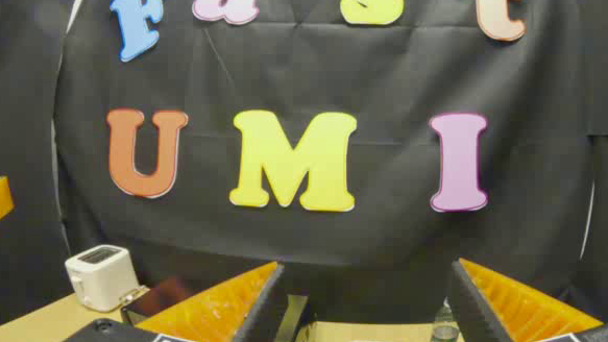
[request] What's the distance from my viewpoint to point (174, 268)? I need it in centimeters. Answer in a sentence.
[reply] Measured from the camera, point (174, 268) is 94.9 cm away.
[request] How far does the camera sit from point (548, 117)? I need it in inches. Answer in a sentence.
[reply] The z-distance from the camera to point (548, 117) is 29.3 in.
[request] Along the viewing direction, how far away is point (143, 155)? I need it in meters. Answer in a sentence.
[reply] The z-distance from the camera to point (143, 155) is 0.957 m.
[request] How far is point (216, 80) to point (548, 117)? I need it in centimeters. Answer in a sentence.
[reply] The direct distance between point (216, 80) and point (548, 117) works out to 97.0 cm.
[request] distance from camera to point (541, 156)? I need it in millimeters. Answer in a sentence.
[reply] Along the camera's viewing axis, point (541, 156) is 753 mm out.
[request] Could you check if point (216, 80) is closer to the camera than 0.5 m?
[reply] No
